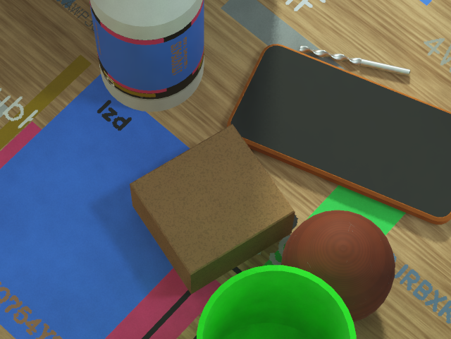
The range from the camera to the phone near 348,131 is 790 millimetres.
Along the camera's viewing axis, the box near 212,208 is 741 millimetres out.
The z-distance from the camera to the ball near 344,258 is 702 millimetres.
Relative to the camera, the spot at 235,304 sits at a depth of 699 millimetres.
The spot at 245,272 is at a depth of 665 millimetres.
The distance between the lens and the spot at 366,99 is 798 millimetres.
